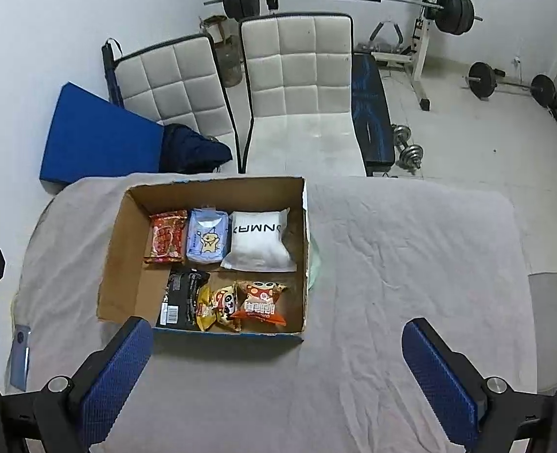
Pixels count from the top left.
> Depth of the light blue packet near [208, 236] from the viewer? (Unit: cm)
around 54.3 centimeters
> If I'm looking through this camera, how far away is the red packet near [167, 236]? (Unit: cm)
around 54.2 centimeters
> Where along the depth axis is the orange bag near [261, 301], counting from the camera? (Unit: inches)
around 17.7 inches
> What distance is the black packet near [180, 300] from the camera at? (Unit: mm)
around 493 millimeters
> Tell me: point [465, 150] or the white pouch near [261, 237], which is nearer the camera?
the white pouch near [261, 237]
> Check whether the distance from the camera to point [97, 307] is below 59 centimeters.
yes
